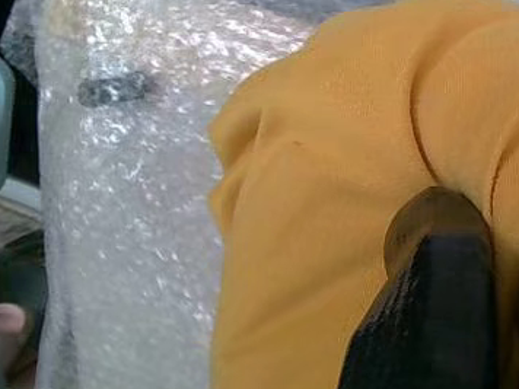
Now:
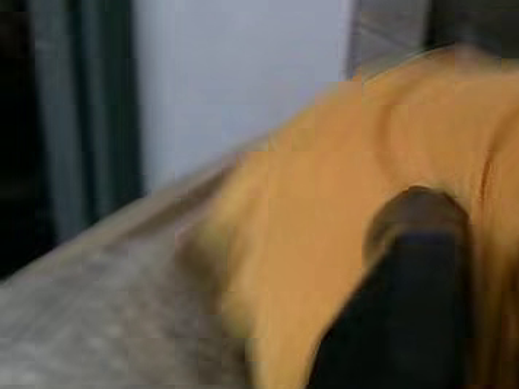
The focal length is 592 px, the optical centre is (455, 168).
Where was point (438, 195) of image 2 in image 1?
on the gripper
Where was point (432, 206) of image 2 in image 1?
on the gripper
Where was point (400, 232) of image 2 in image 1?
on the gripper
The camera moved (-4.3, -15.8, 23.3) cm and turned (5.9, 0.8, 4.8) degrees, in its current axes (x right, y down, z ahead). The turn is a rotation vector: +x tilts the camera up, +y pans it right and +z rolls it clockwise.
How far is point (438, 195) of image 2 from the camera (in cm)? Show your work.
Match in image 1: it moves with the camera, so can't triangulate
Depth by eye ~ 8.8 cm
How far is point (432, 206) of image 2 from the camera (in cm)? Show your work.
Match in image 1: it moves with the camera, so can't triangulate
Depth by eye ~ 8.2 cm
